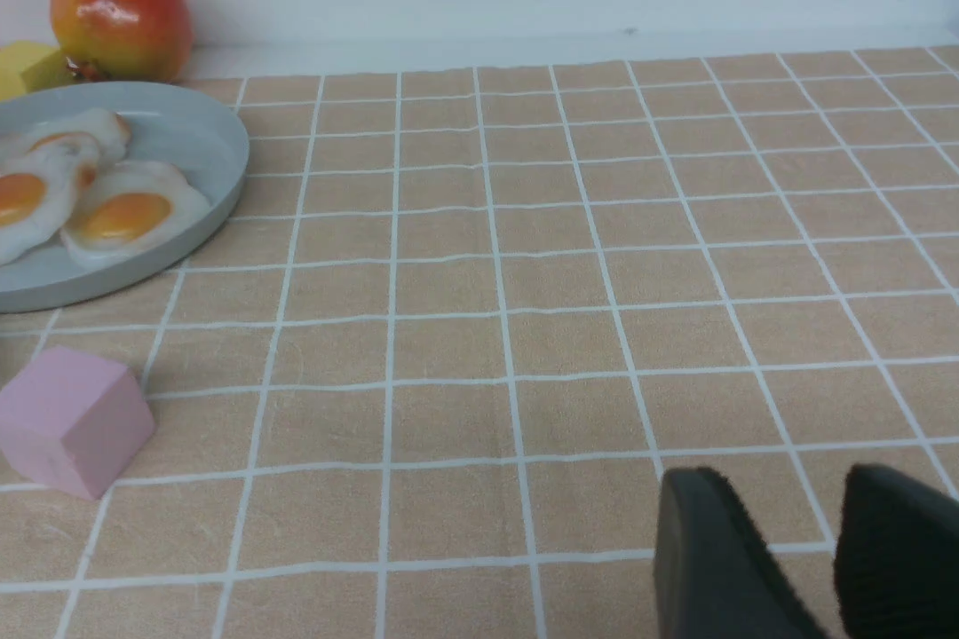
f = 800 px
Could you tell me whether the pink cube would fit into a gap 4 centimeters wide? Answer yes or no.
No
For the plate near (191, 134) and the pink cube, which is farther from the camera?
plate
